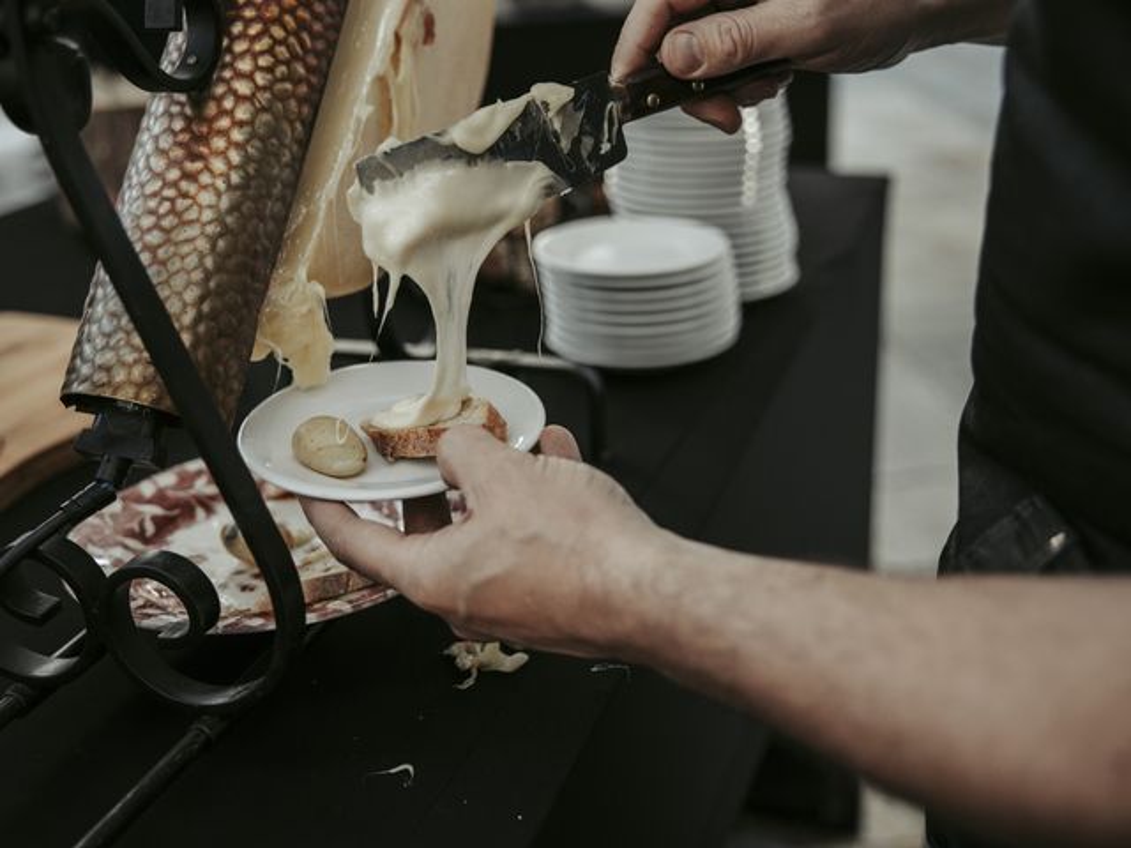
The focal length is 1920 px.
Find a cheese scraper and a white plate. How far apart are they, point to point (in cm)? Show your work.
Cheese scraper: pixel (569, 128), depth ≈ 102.3 cm
White plate: pixel (363, 405), depth ≈ 108.4 cm
Offset in the image plane ≈ 18.8 cm
Depth offset = 108.4 - 102.3 = 6.1 cm
Straight-line distance = √(offset in the image plane² + depth offset²) = √(18.8² + 6.1²) = 19.8 cm
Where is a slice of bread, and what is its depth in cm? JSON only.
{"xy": [433, 431], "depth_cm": 100.9}
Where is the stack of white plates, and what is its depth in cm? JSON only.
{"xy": [637, 292], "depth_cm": 140.4}
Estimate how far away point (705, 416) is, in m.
1.376
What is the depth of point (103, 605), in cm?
95.3
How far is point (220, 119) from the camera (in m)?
1.010
